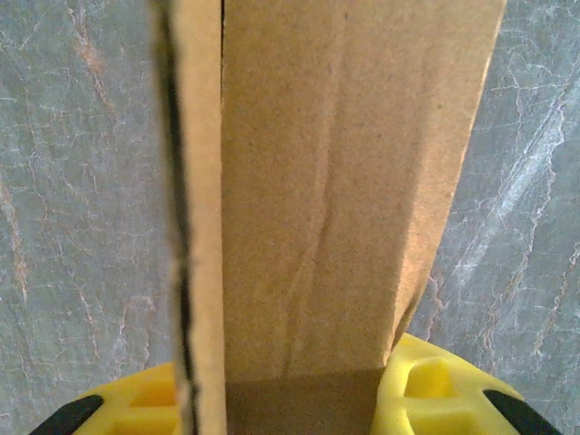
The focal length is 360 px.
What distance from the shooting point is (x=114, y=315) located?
0.256 m

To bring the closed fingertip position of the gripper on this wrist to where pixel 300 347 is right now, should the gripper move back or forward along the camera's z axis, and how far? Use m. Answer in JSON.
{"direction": "back", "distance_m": 0.031}

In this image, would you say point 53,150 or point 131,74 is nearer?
point 131,74

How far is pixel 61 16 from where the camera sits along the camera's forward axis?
198mm

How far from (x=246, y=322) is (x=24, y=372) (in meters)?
0.327

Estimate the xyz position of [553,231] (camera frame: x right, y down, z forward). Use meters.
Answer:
(0.143, 0.007, 0.188)

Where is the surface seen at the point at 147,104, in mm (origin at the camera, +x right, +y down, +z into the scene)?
(-80, -66, 205)

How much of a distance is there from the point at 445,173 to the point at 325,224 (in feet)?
0.067

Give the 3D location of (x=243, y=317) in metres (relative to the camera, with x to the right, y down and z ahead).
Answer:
(-0.007, 0.017, 0.062)

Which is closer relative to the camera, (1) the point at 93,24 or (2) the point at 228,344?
(2) the point at 228,344

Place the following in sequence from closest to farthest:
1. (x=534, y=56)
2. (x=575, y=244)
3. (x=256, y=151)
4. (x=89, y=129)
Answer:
(x=256, y=151) < (x=534, y=56) < (x=575, y=244) < (x=89, y=129)

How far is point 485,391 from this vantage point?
0.061 metres

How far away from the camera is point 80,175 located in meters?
0.226

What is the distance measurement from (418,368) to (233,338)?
37 mm

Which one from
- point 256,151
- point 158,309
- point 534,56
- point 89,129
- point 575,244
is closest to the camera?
point 256,151

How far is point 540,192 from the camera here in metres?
0.183

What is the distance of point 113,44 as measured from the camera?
197 millimetres

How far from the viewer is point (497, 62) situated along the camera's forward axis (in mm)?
169

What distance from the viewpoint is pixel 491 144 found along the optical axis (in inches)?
7.10

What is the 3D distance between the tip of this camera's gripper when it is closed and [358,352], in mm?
35

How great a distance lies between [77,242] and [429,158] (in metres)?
0.250

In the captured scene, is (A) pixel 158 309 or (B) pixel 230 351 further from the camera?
(A) pixel 158 309

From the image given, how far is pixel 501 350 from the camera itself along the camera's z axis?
0.700ft

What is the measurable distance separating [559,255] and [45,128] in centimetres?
30.9

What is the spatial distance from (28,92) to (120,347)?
18.3 cm

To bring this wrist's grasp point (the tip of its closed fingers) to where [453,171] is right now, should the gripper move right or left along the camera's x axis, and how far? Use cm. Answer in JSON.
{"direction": "right", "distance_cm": 2.5}

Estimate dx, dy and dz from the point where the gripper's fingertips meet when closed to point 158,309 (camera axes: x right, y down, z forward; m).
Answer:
(-0.090, 0.029, 0.154)
